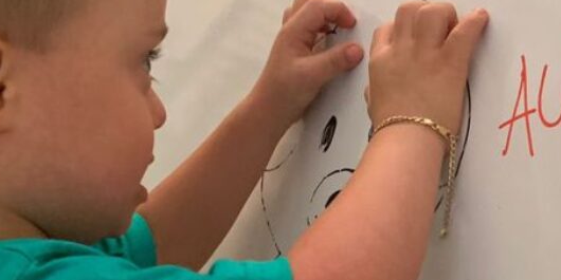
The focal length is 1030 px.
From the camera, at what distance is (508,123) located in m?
0.48

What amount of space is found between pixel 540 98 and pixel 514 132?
0.07 ft

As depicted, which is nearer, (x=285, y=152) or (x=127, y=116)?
(x=127, y=116)

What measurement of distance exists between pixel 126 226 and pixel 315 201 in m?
0.12

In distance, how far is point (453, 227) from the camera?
51 cm

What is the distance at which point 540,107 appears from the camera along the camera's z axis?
1.51 ft

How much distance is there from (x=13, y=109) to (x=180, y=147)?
309 millimetres

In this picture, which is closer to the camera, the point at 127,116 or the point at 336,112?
the point at 127,116

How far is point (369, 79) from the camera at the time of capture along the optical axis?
0.58m

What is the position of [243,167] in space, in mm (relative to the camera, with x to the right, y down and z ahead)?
(-25, 19, 707)

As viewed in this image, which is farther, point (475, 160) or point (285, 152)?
point (285, 152)

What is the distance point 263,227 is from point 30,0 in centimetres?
26

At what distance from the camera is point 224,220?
28.7 inches

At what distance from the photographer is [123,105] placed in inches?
21.3

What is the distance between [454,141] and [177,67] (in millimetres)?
380

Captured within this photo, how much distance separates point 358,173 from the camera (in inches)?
21.0

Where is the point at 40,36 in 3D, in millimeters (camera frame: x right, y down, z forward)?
(-116, -50, 510)

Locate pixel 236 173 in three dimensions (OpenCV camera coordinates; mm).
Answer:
(-30, 23, 710)

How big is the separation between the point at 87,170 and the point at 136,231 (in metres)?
0.18

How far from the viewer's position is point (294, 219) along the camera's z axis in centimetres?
66

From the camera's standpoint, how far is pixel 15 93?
0.52 metres
